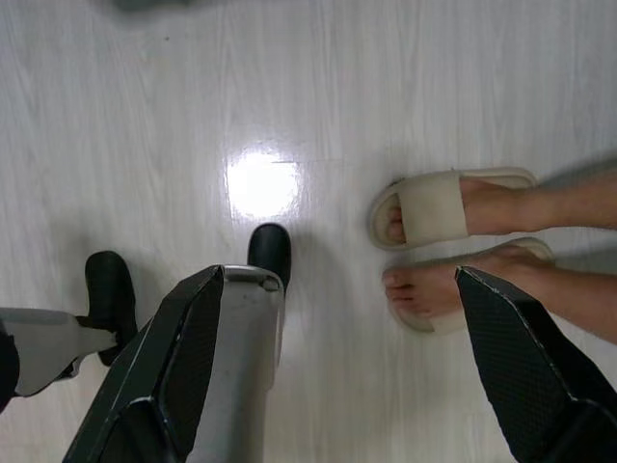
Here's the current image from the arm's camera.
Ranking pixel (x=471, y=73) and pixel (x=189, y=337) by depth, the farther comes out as pixel (x=471, y=73).
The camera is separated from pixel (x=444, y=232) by 56.0cm.
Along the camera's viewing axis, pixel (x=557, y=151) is 61.3cm out.
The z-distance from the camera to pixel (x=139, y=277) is 63.2cm.
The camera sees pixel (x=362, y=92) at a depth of 60.8cm.
